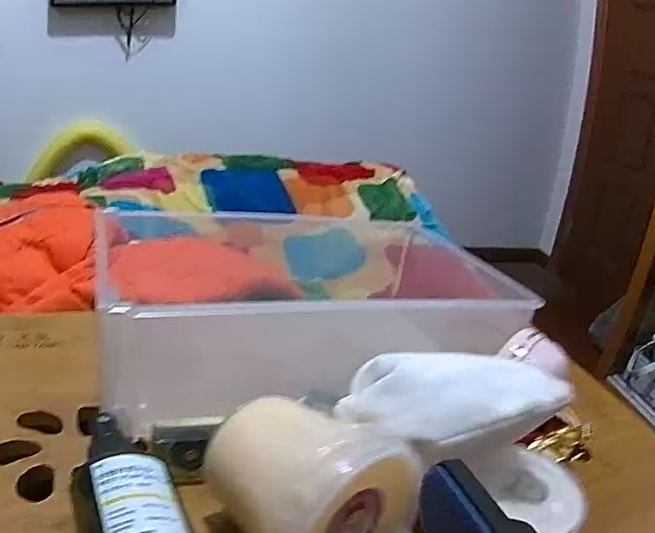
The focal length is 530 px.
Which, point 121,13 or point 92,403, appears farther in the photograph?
point 121,13

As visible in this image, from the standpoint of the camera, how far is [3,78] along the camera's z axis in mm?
1393

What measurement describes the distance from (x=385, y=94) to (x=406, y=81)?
10.9 centimetres

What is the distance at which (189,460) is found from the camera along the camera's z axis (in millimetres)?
217

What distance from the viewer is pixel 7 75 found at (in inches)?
55.00

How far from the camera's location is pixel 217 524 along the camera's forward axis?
0.198 metres

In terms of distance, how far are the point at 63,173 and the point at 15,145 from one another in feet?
0.647

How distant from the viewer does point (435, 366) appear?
0.730ft

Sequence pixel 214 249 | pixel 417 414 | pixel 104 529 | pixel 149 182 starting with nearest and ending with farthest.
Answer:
pixel 104 529
pixel 417 414
pixel 214 249
pixel 149 182

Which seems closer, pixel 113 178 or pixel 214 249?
pixel 214 249

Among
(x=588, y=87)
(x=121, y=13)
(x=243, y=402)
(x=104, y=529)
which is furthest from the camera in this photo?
(x=588, y=87)

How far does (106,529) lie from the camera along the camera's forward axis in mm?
141

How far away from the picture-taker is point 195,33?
1602 mm

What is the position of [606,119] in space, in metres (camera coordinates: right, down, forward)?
(1.321, -0.680, 2.128)

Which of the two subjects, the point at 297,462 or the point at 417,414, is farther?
the point at 417,414

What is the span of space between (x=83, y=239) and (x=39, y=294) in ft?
0.248

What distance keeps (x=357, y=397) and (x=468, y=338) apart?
0.331 feet

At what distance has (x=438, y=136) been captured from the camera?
2.144 meters

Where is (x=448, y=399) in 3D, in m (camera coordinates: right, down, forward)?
(0.051, 0.052, 0.206)

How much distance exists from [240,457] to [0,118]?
171.8 centimetres

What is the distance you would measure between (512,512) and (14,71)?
1774 mm

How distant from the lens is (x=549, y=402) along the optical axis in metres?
0.200

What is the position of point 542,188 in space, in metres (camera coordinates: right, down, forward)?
(1.100, -0.401, 2.496)
